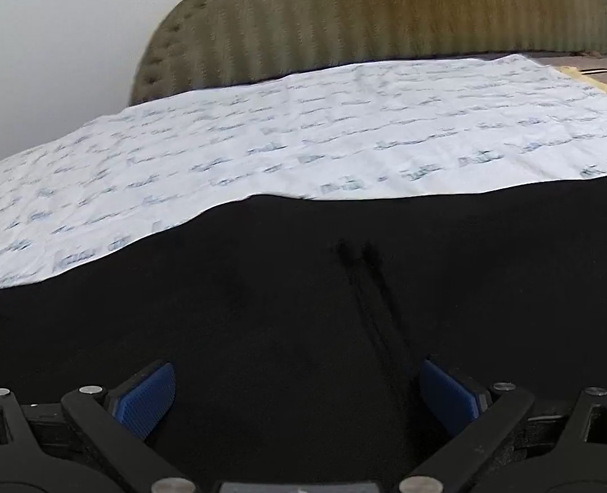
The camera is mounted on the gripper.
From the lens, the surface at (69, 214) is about 37 cm away.
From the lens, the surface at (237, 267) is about 22 cm away.
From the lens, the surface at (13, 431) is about 7 cm away.
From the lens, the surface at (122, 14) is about 92 cm away.
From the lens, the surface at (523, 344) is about 15 cm away.
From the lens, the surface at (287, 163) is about 38 cm away.
